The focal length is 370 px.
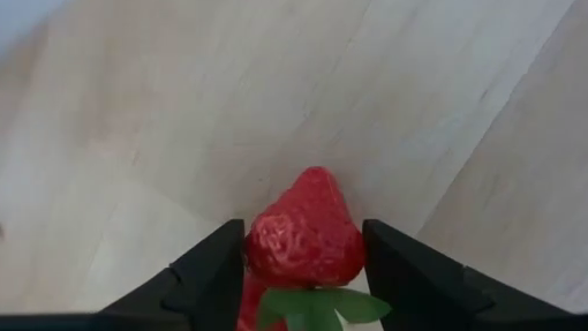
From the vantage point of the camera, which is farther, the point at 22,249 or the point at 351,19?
the point at 22,249

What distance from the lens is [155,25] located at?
0.119 m

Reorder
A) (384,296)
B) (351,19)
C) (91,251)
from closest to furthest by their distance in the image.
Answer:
(384,296) < (351,19) < (91,251)

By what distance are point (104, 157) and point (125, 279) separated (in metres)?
0.046

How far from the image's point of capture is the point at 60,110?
12.8 cm

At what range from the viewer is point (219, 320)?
2.89 inches

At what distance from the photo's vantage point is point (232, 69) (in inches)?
4.65

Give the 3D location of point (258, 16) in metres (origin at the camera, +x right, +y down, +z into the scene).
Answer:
(-0.011, -0.046, 0.115)

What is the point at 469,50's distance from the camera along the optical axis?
109 mm

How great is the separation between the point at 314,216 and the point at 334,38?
0.054 meters

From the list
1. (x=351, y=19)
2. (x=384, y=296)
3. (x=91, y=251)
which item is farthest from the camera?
(x=91, y=251)

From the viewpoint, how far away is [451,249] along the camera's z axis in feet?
0.387

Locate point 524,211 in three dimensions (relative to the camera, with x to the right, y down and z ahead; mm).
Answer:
(68, 14, 114)

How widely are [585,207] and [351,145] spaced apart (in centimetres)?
6.9

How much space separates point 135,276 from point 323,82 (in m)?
0.096

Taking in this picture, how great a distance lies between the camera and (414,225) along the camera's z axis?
0.118 m

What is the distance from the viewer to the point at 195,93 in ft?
0.396

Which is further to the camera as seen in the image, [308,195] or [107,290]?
[107,290]

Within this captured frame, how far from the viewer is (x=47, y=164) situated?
0.432 feet

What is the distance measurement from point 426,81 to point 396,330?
0.069 m

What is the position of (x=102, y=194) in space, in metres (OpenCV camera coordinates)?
(-0.069, 0.010, 0.130)

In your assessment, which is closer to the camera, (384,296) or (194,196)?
(384,296)

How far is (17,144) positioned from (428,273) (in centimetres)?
14.4
